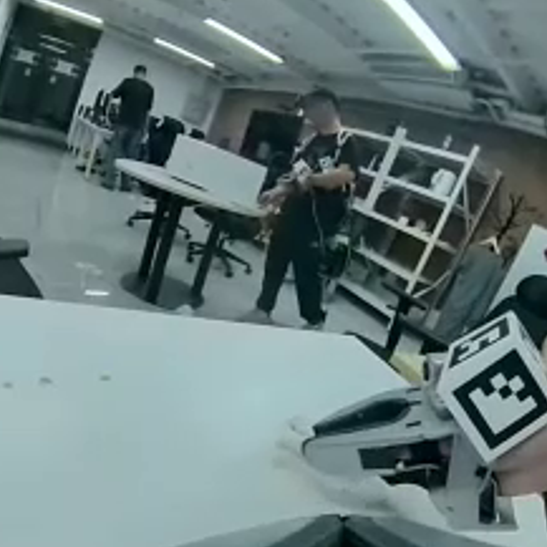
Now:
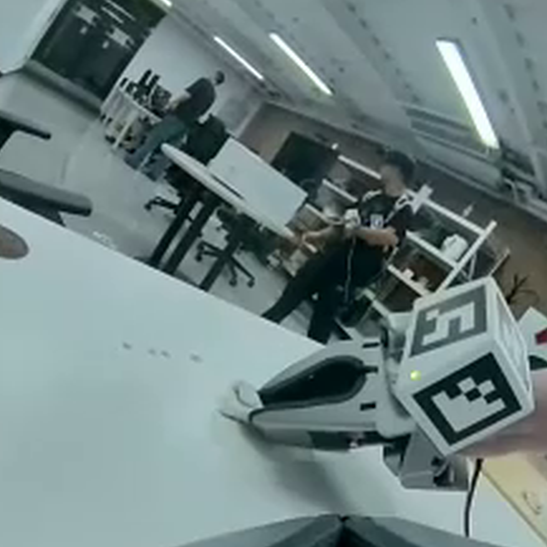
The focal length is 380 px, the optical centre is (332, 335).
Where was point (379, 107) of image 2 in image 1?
[334, 61]
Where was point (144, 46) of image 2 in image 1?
[91, 68]
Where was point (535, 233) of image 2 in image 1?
[523, 146]
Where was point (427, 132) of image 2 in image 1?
[388, 73]
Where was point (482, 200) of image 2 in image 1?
[460, 126]
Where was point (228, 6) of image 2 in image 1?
[156, 5]
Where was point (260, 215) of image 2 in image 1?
[227, 202]
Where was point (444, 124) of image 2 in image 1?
[402, 60]
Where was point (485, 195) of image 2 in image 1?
[462, 121]
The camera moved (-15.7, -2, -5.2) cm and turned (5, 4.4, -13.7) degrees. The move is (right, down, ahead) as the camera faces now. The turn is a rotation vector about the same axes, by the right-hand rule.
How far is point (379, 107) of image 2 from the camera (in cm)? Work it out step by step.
In image 1: (334, 61)
Lens distortion: too large to triangulate
Depth ≈ 489.8 cm
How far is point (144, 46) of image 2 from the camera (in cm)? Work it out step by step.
In image 1: (91, 68)
Lens distortion: too large to triangulate
Depth ≈ 466.0 cm
